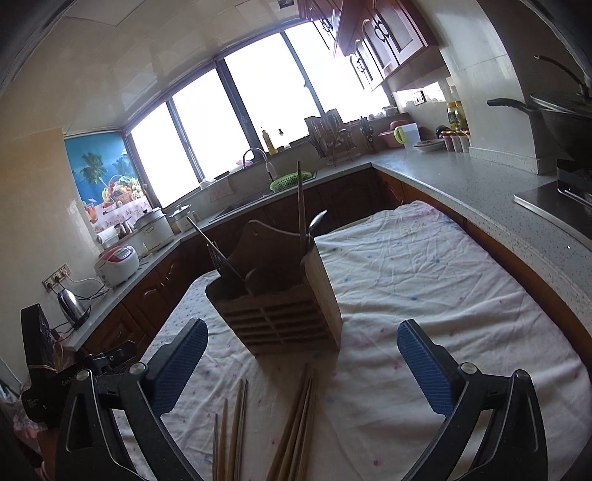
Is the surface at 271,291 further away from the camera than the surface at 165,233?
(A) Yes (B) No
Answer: B
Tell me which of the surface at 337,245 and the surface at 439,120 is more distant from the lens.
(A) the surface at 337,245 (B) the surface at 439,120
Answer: B
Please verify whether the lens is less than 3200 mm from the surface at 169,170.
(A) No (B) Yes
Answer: B
